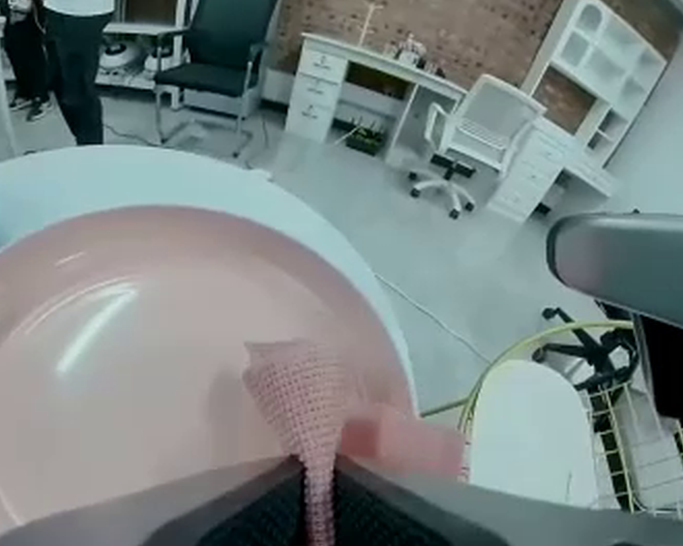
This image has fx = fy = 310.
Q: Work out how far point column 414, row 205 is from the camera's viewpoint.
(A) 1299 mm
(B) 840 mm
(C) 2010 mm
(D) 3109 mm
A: C
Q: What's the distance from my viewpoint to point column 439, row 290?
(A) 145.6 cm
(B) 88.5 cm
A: A
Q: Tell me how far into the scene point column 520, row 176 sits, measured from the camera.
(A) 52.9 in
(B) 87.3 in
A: B
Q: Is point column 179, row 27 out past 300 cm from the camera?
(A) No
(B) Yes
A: A
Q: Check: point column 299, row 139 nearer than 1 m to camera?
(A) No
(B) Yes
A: A
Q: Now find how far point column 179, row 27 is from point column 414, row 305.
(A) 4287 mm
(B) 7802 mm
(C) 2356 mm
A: C
